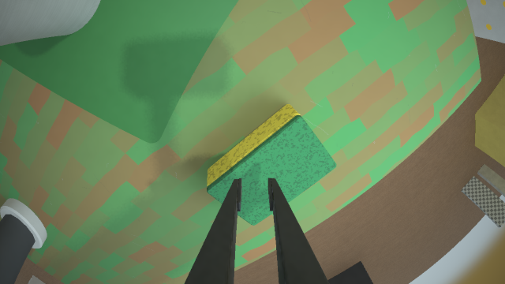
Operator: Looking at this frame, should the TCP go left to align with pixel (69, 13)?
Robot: Yes.
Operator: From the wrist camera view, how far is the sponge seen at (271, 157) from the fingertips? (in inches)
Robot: 1.5
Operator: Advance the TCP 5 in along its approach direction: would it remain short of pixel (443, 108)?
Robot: No.
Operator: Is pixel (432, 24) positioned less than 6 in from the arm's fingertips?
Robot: No.
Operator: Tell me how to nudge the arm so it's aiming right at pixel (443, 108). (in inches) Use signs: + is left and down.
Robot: [-9.8, -1.1]
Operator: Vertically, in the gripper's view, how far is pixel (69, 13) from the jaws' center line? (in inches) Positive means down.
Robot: -4.7
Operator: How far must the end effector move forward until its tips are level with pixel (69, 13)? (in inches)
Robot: 0.5
